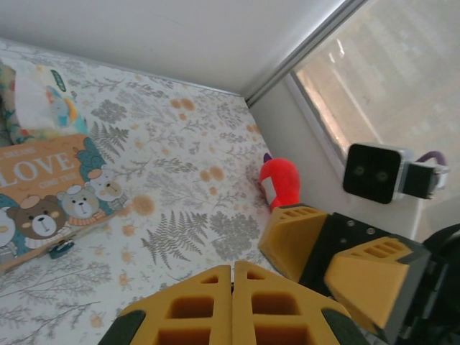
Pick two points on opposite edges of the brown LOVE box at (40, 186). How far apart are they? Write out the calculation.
True size ≈ 13.2 cm
Edges: (21, 144), (65, 239)
Size in the image = √((65 − 21)² + (239 − 144)²) = 105 px
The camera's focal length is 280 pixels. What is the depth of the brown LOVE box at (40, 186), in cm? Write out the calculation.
Depth = focal length × true size / size in the image = 280 × 13.2 / 105 = 35.2 cm
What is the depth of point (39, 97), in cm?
40.2
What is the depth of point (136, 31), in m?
0.604
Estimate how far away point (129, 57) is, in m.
0.656
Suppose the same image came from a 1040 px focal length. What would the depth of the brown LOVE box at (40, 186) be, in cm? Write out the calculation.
Depth = focal length × true size / size in the image = 1040 × 13.2 / 105 = 130.7 cm
